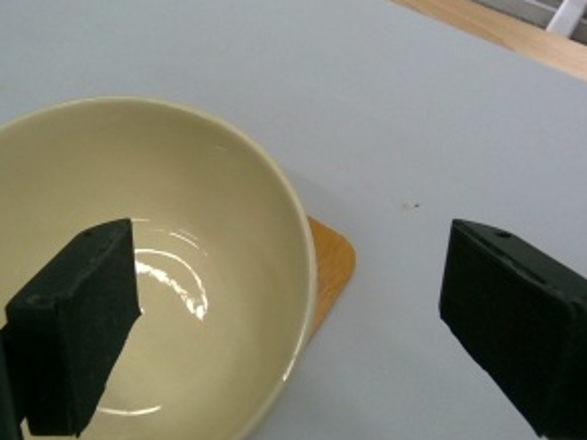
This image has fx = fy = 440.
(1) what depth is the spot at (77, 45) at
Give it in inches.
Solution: around 9.9 inches
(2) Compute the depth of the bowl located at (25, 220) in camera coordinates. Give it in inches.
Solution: around 6.2 inches
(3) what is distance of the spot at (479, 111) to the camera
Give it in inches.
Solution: around 10.3 inches
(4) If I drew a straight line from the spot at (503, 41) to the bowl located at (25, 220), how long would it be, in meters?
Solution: around 0.326 meters
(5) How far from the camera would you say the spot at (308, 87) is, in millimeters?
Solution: around 255 millimeters
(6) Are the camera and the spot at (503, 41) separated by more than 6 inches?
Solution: yes
